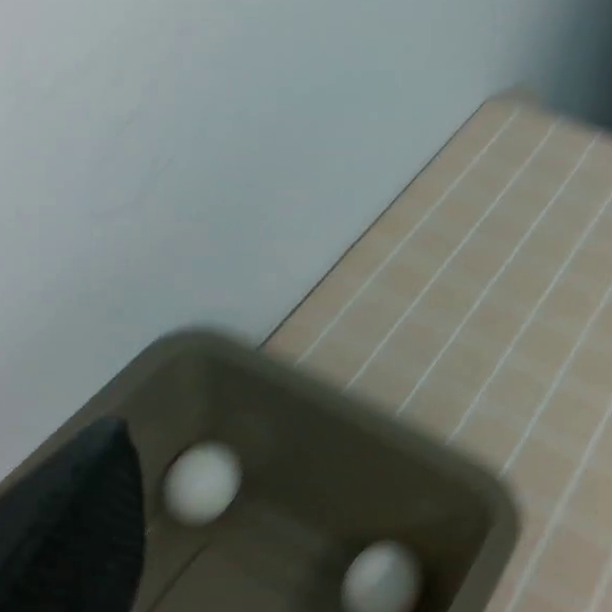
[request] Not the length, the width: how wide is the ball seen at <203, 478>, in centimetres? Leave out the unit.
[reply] 4.0
